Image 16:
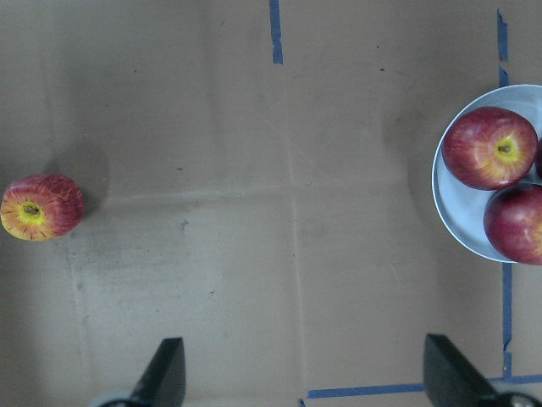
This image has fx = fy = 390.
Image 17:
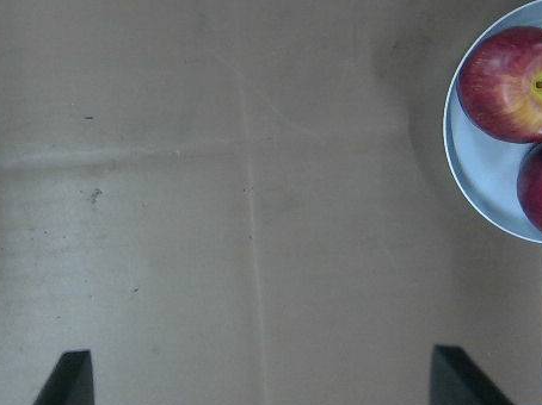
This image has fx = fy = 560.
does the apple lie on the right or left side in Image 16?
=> Left
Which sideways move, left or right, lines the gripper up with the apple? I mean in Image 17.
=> Right
